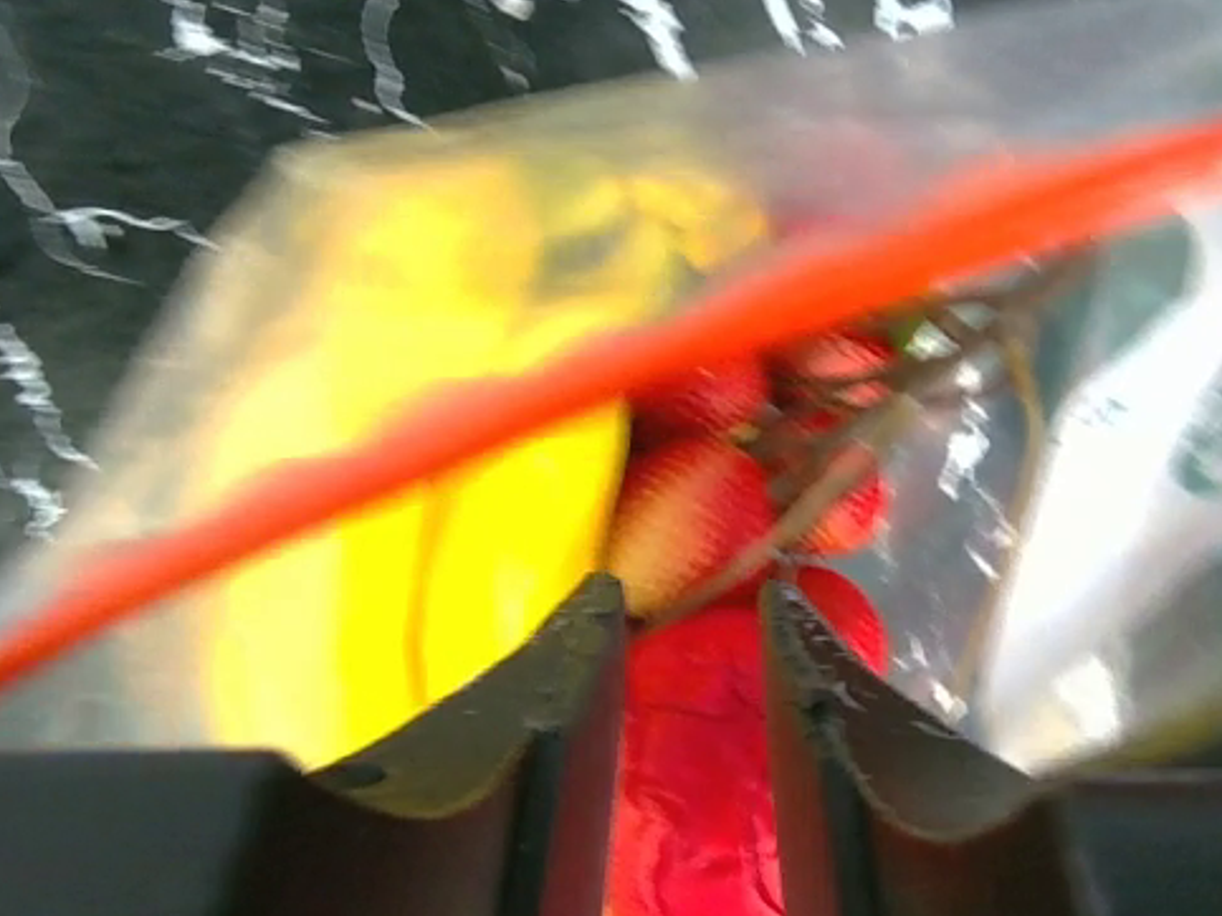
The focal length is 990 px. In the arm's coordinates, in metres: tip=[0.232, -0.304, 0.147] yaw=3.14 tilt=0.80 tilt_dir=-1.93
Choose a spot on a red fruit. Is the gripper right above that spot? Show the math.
Red fruit: at (691, 507)
Going straight down, the gripper lands at: (617, 536)
Offset right in the picture ≈ 0.014 m
Offset up in the picture ≈ 0.006 m
Picture right, in the arm's axes = (cos(yaw), sin(yaw)) = (cos(3.14), sin(3.14)) = (-1.000, 0.002)
Picture up, in the arm's axes = (-sin(yaw), cos(yaw)) = (-0.002, -1.000)
Move = offset right * picture right + offset up * picture up = 0.014 * (-1.000, 0.002) + 0.006 * (-0.002, -1.000) = (-0.014, -0.006) m
Goal = tip + move = (0.232, -0.304) + (-0.014, -0.006) = (0.218, -0.310) m
Length of the move = sqrt((-0.014)^2 + (-0.006)^2) = 0.015 m
Lined up (within 0.02 m)? 0.015 < 0.02, so yes
